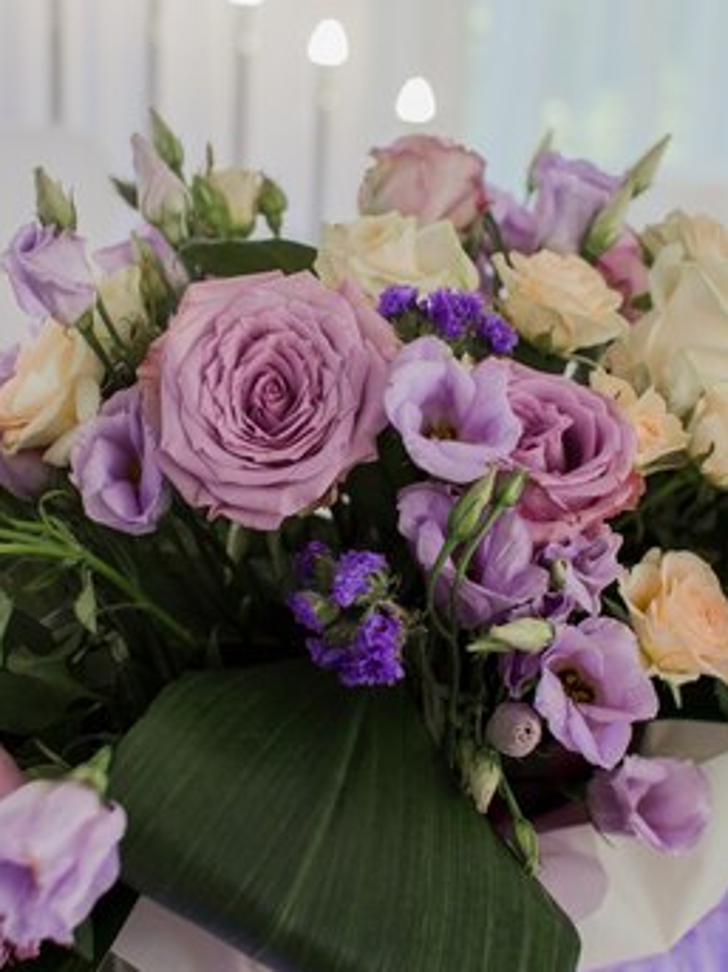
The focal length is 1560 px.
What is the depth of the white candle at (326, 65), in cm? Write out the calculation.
Edges: (321, 19), (321, 230)
True size ≈ 22.7 cm
Size in the image = 230 − 19 = 211 px
Depth = focal length × true size / size in the image = 1560 × 22.7 / 211 = 167.8 cm
